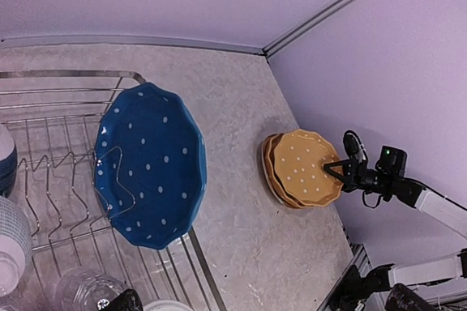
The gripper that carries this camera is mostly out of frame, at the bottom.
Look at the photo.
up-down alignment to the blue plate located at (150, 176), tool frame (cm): down by 7
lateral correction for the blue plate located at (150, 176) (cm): left by 13
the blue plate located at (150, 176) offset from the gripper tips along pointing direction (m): 0.22
